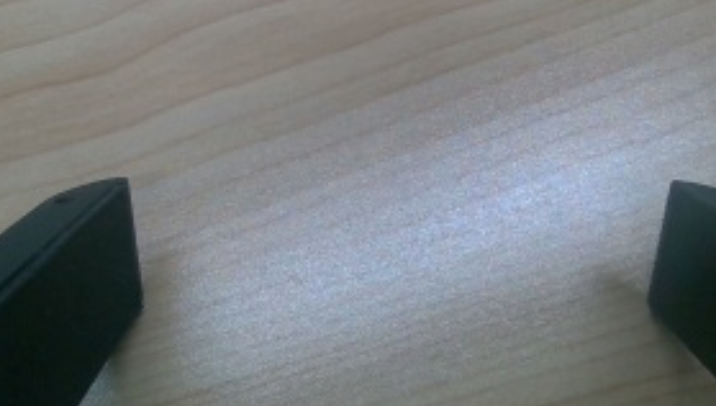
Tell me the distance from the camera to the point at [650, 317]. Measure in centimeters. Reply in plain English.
It's roughly 10.2 centimetres from the lens.
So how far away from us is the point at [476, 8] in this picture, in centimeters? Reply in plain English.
I'd estimate 12.8 centimetres.
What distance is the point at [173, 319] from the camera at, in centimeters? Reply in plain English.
Estimated at 9.9 centimetres.
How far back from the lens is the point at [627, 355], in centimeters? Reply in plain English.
It's roughly 9.9 centimetres from the lens.
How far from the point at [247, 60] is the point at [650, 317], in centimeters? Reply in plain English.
My estimate is 9.5 centimetres.
